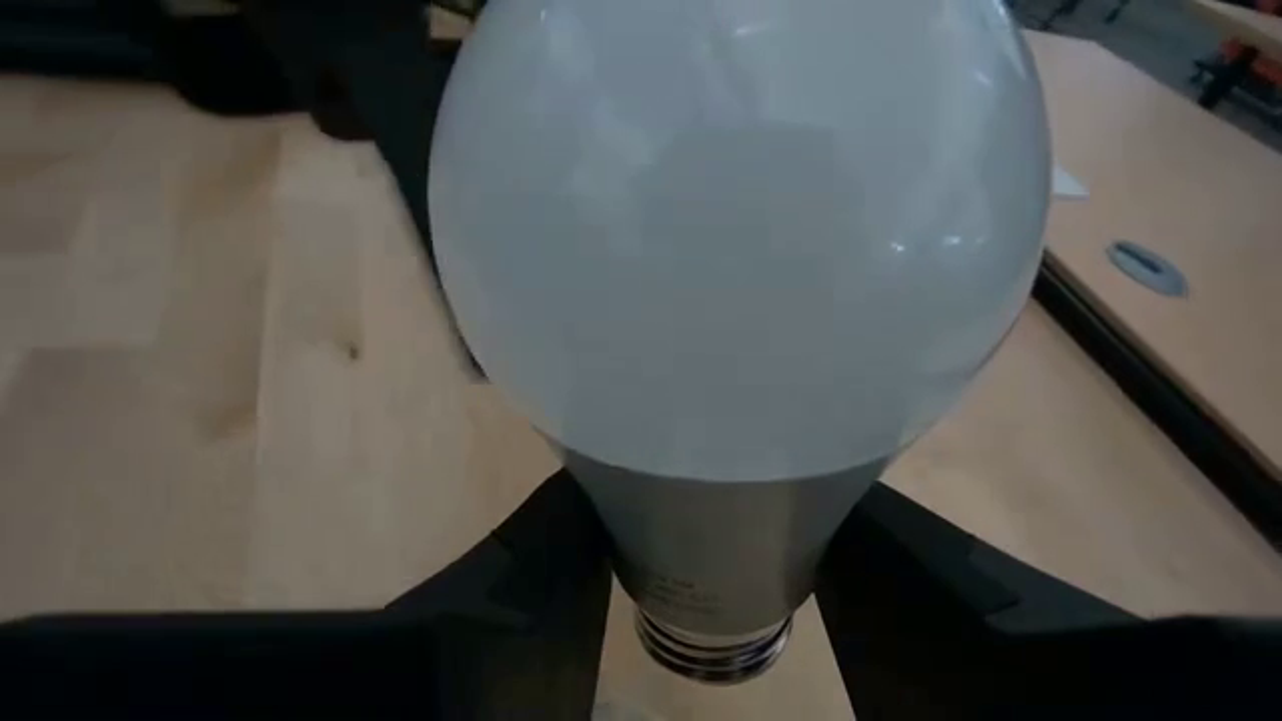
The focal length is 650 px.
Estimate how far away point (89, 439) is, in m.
0.251
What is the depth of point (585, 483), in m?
0.074
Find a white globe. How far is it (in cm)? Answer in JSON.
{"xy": [742, 173], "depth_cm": 5.5}
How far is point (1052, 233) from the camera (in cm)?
58.7
